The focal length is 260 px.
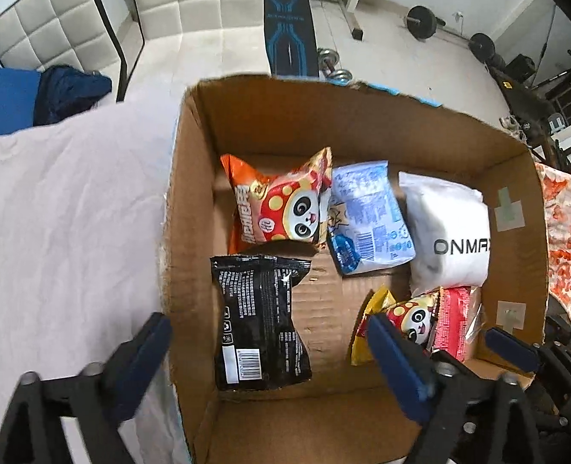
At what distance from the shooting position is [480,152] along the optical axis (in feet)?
0.712

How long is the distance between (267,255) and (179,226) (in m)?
0.094

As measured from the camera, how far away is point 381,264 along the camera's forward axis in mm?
221

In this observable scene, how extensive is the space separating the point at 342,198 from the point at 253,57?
0.664 m

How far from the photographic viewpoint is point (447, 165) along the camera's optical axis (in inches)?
10.21

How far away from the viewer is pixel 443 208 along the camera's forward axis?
20.6 centimetres

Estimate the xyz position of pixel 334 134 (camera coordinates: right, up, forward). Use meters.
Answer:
(0.043, 0.084, 0.211)

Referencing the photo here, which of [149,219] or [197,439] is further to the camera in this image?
[149,219]

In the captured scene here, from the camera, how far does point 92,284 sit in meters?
0.210

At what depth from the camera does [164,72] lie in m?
0.598

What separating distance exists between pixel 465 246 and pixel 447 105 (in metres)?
1.655

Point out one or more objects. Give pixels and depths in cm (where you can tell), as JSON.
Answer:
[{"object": "black snack pack", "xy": [261, 321], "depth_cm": 20.3}, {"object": "yellow panda pack", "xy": [402, 317], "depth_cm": 20.0}, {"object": "orange panda pack", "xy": [283, 203], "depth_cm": 18.7}, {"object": "open cardboard box", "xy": [197, 215], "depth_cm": 17.7}, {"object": "red pack", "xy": [454, 321], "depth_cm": 21.7}, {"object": "pale pink sheet", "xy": [31, 228]}]

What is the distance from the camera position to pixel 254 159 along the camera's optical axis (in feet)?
0.803

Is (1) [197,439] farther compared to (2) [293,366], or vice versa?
(2) [293,366]

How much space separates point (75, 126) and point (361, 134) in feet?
1.094

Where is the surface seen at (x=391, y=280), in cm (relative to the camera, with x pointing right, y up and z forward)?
(11.2, -5.0, 25.4)

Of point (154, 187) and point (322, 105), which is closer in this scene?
point (322, 105)

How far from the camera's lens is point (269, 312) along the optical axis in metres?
0.204
